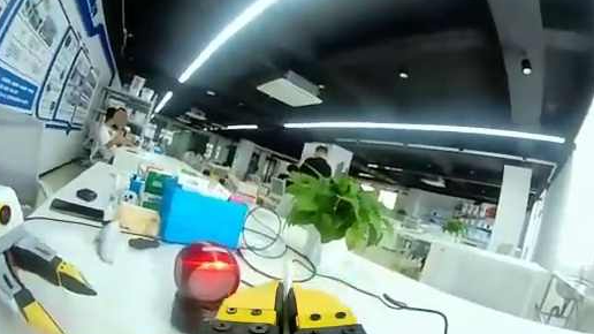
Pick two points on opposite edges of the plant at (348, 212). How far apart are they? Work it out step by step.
Physical size ≈ 28.8 cm
Endpoints: (291, 209), (383, 214)
Apparent size = √((383 - 291)² + (214 - 209)²) = 92 px
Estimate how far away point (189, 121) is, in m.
5.847
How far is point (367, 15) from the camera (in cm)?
206.4
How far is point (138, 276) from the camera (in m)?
0.341
